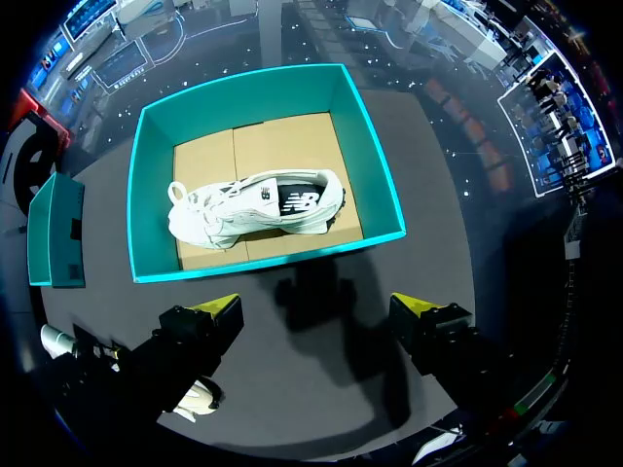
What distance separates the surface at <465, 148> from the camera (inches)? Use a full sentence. Seen from the camera, the surface at <465, 148> lies at a depth of 18.2 in.
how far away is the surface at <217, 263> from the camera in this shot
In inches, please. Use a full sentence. The surface at <217, 263> appears at a camera distance of 13.2 in.
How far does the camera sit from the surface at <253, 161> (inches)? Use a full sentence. Relative to the camera, the surface at <253, 161> sits at a depth of 14.6 in.
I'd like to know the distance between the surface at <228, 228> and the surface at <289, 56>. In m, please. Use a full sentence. The 3D distance between the surface at <228, 228> and the surface at <289, 56> comes to 0.517 m.
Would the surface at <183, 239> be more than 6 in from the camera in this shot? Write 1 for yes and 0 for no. 1
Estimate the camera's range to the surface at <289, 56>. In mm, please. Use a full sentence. From the lens, the surface at <289, 56> is about 443 mm away.
